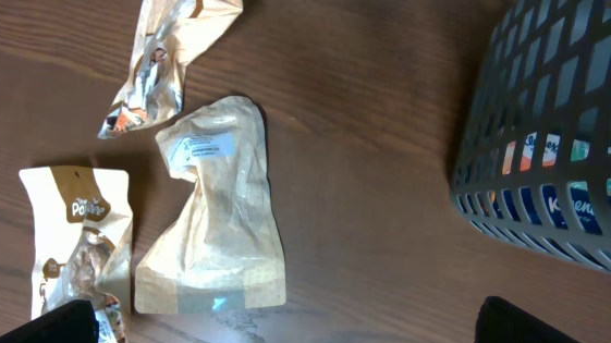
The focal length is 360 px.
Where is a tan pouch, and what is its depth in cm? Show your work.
Location: (210, 268)
Edges: (197, 110), (211, 310)
Apparent span = sqrt((211 - 197)^2 + (310 - 110)^2) = 200 px
Physical span ≈ 20.7 cm
Depth = focal length * physical span / apparent span = 360 * 20.7 / 200 = 37.3 cm
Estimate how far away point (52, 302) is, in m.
0.39
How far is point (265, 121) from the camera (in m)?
0.39
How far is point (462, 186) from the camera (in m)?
0.32
